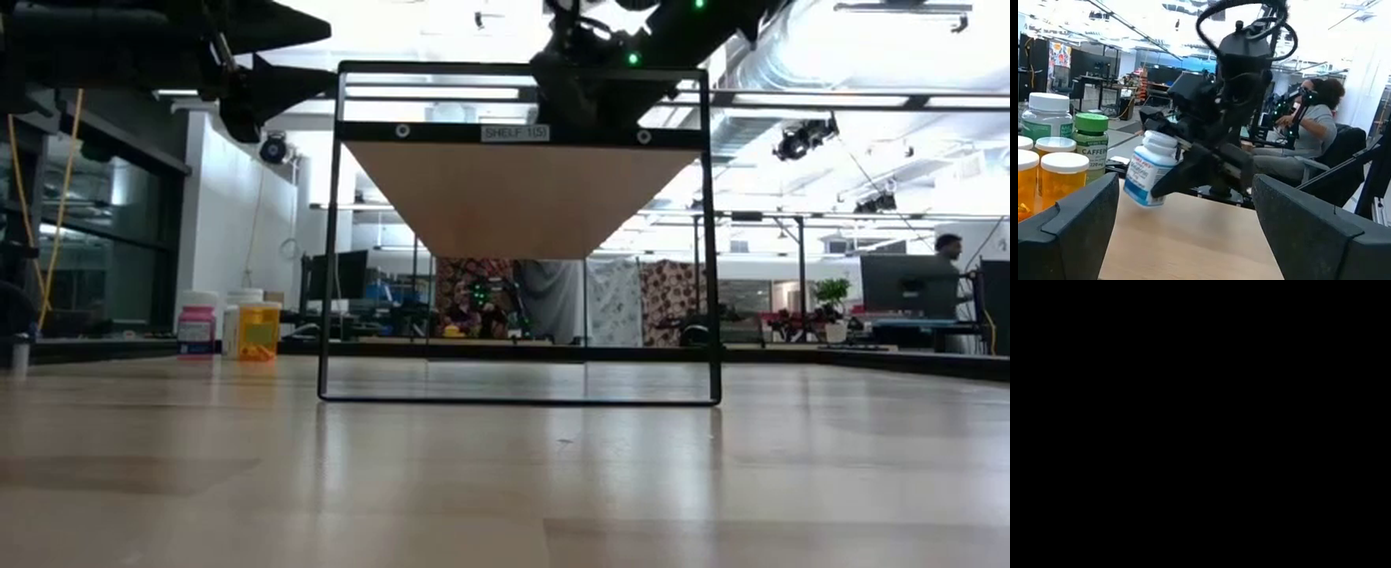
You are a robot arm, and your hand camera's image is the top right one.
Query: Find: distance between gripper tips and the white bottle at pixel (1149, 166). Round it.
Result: 7 inches.
